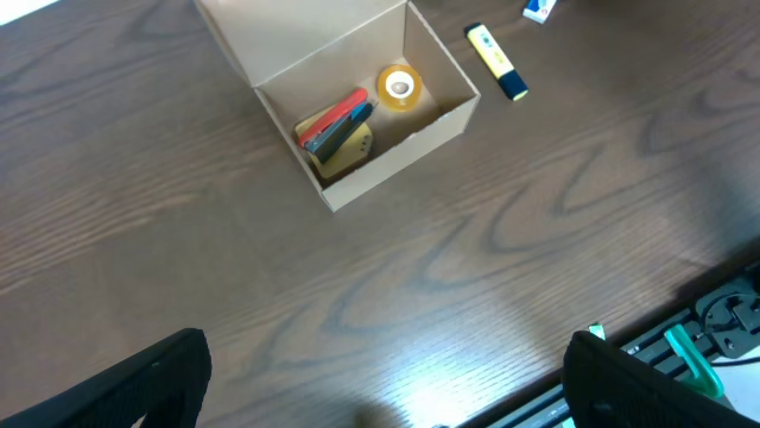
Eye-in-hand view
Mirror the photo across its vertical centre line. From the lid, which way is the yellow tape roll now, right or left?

left

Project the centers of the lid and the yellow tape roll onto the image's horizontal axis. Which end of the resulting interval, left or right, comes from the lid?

left

